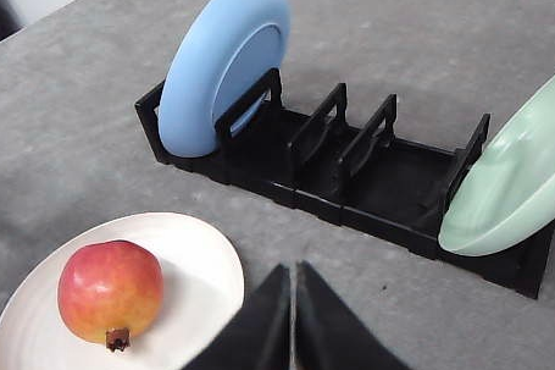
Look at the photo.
Q1. The pomegranate: how wide? Tell me briefly.
A1. 7.8 centimeters or so.

Q2. What's the distance to the pomegranate from the camera position? Tell me briefly.
A2. It's 41.3 centimeters away.

